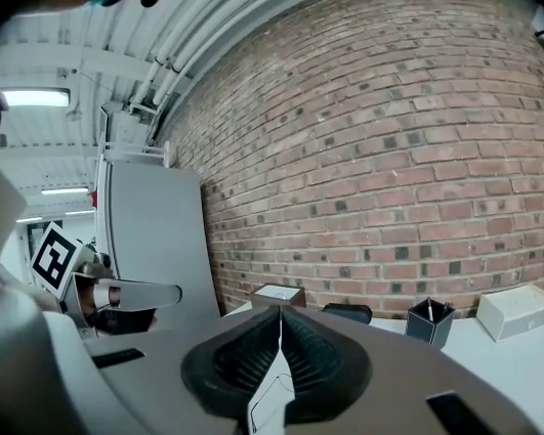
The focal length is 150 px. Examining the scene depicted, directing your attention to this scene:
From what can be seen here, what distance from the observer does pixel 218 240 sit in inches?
36.47

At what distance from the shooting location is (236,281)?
0.849m

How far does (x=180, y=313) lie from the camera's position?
67.0cm

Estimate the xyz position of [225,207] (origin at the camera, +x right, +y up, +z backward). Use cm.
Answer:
(-26.4, 6.0, -87.3)

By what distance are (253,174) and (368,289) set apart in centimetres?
68.5

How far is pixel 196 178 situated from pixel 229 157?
25.2cm

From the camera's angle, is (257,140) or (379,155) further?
(257,140)

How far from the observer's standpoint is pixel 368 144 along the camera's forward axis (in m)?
0.441

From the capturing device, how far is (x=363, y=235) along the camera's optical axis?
46.3 cm

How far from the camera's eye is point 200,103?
42.07 inches

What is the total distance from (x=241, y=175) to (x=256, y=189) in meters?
0.136

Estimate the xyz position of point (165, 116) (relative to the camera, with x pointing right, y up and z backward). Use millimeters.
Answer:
(-1350, 1301, -1586)

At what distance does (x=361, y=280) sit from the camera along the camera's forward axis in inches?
18.22

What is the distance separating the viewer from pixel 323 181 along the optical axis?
0.541 meters

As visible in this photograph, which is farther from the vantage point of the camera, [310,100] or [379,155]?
[310,100]

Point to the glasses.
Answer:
(286, 383)

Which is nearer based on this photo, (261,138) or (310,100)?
(310,100)

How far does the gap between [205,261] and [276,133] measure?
0.783 meters
